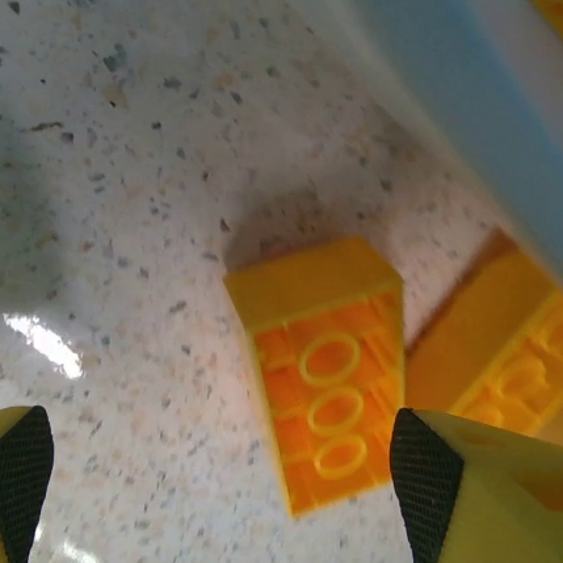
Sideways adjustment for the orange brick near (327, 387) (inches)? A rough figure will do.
1in right or so.

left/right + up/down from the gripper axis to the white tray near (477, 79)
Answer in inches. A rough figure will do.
You'd move 2in right and 2in up.

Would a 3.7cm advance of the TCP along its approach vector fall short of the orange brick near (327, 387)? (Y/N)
N

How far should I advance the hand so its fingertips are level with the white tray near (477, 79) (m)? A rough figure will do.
0.04m along the approach axis.

